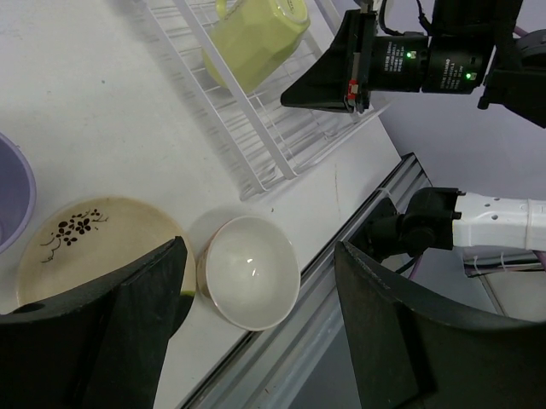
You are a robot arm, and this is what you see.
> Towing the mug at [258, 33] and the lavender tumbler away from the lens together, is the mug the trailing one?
no
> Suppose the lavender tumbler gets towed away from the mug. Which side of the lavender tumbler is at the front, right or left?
left
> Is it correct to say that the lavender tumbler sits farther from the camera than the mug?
no
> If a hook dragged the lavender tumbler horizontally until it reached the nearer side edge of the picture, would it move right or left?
left
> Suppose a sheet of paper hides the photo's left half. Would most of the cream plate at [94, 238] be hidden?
yes
